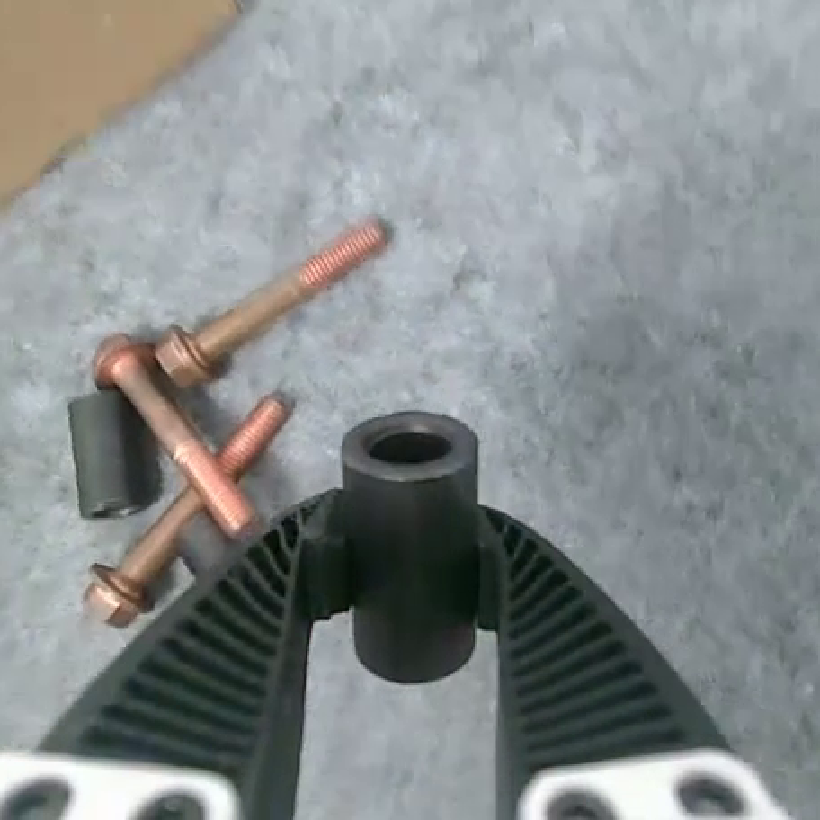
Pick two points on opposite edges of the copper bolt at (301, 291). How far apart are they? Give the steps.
True size ~ 7.3 cm
Edges: (164, 368), (384, 246)
Size in pixels = sqrt((384 - 164)**2 + (368 - 246)**2) = 252 px
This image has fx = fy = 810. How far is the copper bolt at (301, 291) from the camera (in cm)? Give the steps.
Distance = focal length * true size / size in pixels = 810 * 7.3 / 252 = 23.5 cm
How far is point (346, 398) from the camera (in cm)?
23.8
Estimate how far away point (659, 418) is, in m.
0.221
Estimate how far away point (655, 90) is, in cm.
24.4
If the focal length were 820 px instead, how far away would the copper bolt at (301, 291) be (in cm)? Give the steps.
Distance = focal length * true size / size in pixels = 820 * 7.3 / 252 = 23.8 cm
